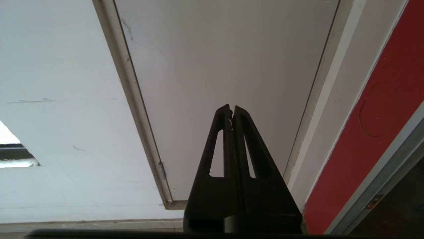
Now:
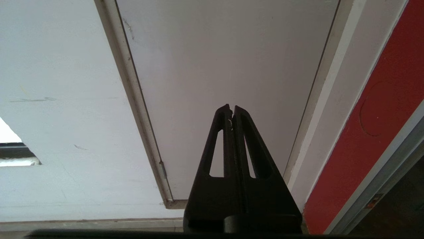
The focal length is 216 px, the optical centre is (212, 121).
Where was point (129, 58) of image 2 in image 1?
[128, 59]
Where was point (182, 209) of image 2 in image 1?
[182, 210]
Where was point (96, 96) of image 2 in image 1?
[95, 97]
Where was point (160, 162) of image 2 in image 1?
[159, 163]
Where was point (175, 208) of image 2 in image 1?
[175, 209]
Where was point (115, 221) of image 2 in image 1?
[114, 222]
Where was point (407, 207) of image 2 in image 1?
[407, 207]
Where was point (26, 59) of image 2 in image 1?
[25, 60]
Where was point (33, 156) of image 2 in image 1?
[32, 157]
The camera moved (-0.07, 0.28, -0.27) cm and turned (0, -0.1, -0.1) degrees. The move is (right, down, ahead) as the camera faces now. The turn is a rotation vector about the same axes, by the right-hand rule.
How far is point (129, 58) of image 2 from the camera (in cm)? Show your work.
Same point in image 1: (128, 59)
Lens distortion: small
Corrected for the turn = (128, 59) rotated by (0, 0.1, 0.1) degrees = (129, 59)
Disparity in y = 59 - 58 = 1 px, too small to triangulate
Depth ≈ 55.4 cm
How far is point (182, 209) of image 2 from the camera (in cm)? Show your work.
Same point in image 1: (182, 210)
Lens distortion: small
Corrected for the turn = (182, 210) rotated by (0, 0.1, 0.1) degrees = (182, 210)
Disparity in y = 210 - 209 = 1 px, too small to triangulate
Depth ≈ 100.8 cm
